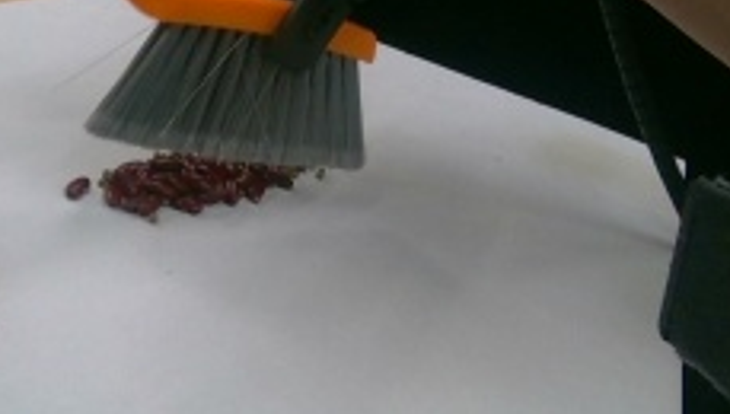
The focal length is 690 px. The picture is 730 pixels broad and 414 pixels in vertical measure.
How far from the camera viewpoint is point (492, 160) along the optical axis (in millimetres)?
501

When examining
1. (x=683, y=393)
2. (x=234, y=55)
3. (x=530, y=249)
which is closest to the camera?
(x=234, y=55)

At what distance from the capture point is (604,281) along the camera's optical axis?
401mm

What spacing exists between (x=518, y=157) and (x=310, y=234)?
0.729ft

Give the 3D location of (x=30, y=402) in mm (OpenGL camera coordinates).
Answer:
(-108, -64, -211)

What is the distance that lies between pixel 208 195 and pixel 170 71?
7.4cm

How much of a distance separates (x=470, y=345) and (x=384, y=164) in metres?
0.161

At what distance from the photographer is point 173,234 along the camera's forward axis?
31.3 centimetres

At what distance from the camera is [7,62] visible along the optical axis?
16.10 inches

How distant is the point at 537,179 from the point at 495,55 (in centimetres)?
50.4

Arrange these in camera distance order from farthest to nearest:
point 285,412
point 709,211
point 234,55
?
point 234,55 > point 285,412 > point 709,211

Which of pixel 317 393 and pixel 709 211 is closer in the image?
pixel 709 211

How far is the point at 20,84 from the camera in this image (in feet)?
1.276

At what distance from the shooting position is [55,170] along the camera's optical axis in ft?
1.065

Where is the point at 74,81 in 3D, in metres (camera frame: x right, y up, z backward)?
(-0.183, 0.080, -0.414)

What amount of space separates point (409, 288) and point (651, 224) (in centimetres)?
22.4

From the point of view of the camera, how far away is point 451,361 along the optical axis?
300mm

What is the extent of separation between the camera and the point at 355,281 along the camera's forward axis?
1.072 ft

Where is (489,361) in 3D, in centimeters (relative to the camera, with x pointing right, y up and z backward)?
(5.1, -6.6, -30.9)

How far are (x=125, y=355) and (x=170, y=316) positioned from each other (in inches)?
1.11

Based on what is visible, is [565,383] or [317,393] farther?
[565,383]

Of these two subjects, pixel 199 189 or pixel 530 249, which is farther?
pixel 530 249

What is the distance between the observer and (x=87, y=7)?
53.1 centimetres
